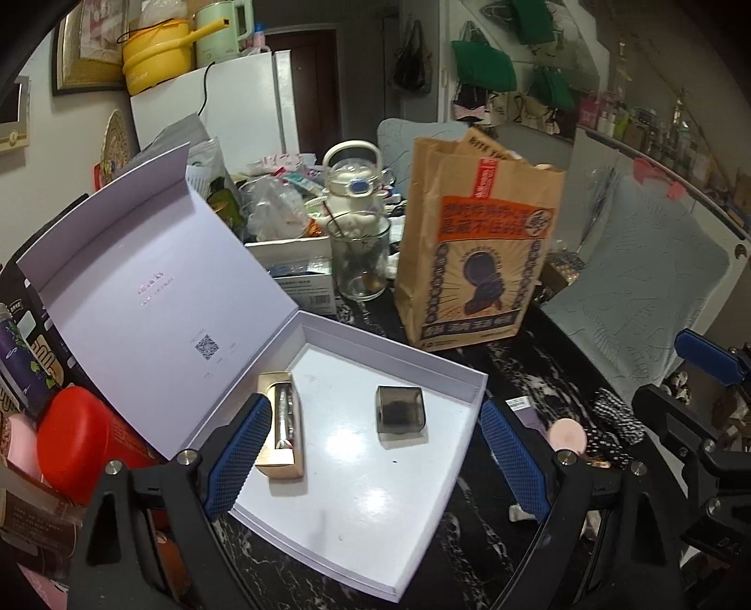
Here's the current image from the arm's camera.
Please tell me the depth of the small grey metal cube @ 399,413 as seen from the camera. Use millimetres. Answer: 261mm
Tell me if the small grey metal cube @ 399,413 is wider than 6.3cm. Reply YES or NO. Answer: NO
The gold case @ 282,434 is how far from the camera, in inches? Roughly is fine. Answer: 9in
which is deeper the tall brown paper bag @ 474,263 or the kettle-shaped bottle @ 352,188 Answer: the kettle-shaped bottle
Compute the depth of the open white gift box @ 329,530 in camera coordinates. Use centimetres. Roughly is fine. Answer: 21cm
